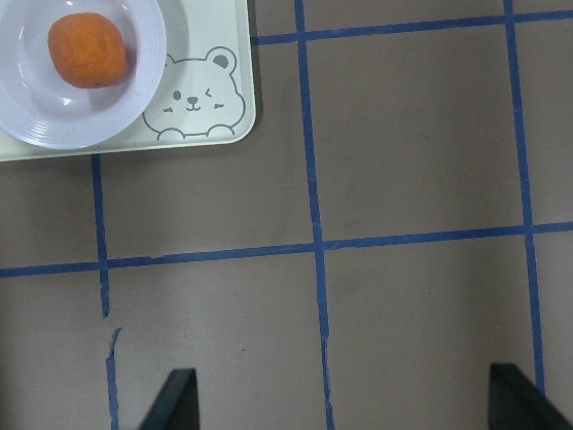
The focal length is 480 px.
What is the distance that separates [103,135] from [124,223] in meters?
0.101

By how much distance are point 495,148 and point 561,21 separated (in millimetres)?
165

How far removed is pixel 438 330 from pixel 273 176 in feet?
0.842

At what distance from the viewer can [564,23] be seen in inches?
20.49

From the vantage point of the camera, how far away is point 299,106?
0.536 m

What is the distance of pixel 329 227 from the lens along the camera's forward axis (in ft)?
1.766

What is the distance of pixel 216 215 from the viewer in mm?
543

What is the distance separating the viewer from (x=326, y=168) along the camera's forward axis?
537mm

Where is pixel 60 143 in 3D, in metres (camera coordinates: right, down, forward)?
(-0.242, -0.077, 0.518)

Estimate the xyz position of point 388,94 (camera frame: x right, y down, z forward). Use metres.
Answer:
(0.116, -0.137, 0.532)

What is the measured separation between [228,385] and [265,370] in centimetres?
4.5

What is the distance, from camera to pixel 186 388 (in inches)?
5.33

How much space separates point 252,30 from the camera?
536 millimetres

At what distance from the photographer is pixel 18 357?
55.2 centimetres

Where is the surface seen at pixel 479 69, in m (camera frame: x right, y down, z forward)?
(0.220, -0.166, 0.526)

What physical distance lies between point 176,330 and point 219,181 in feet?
0.574

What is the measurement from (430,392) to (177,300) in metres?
0.305

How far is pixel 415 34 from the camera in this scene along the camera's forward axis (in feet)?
1.734
